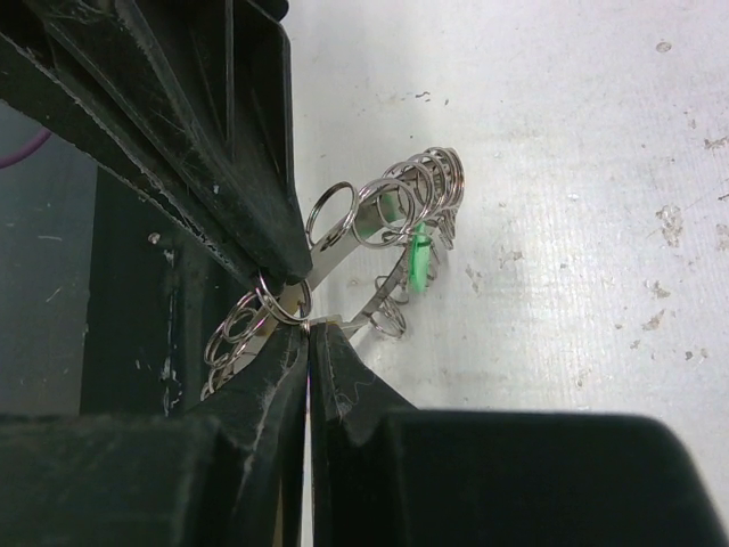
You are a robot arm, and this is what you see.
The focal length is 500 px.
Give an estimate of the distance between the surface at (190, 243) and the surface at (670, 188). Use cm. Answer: Looks like 28.1 cm.
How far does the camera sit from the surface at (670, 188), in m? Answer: I'd say 0.268 m.
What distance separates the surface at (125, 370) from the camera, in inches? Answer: 12.5 in from the camera.
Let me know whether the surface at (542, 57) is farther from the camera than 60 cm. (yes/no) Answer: no
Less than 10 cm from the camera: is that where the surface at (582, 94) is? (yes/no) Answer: no
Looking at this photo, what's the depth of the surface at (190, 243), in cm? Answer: Roughly 32.5 cm from the viewpoint.
